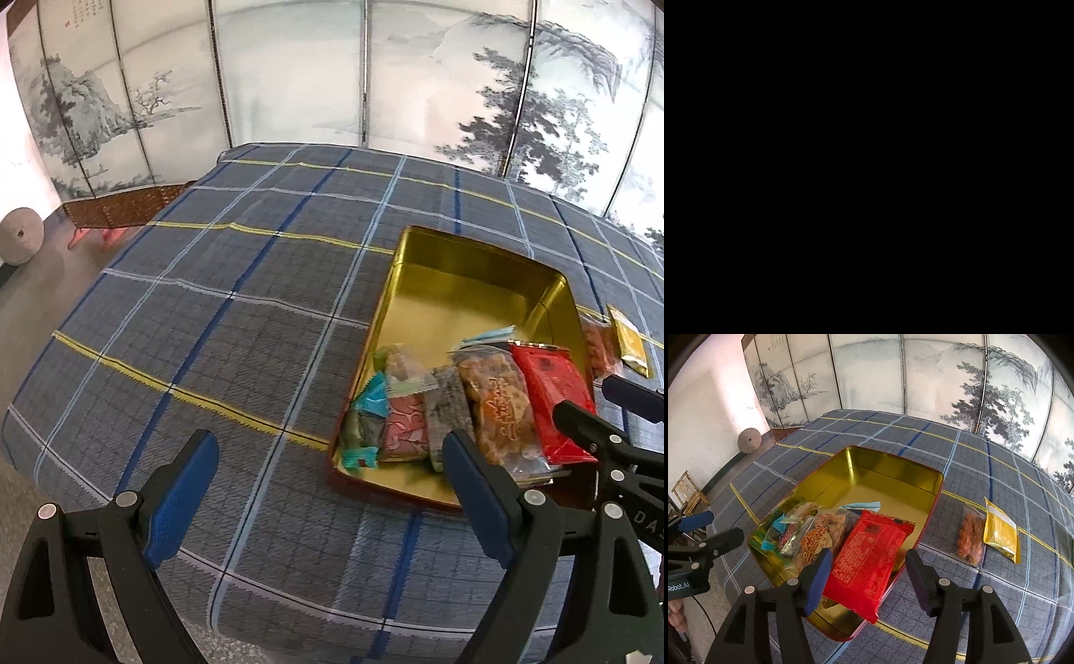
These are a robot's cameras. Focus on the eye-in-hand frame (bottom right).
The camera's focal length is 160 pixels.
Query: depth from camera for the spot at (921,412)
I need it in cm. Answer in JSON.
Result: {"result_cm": 82}
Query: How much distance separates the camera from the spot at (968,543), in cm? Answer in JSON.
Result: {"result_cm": 16}
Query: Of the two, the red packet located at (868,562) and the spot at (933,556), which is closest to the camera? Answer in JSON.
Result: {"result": "red packet located at (868,562)"}
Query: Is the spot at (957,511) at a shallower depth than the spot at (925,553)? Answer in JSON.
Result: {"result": false}
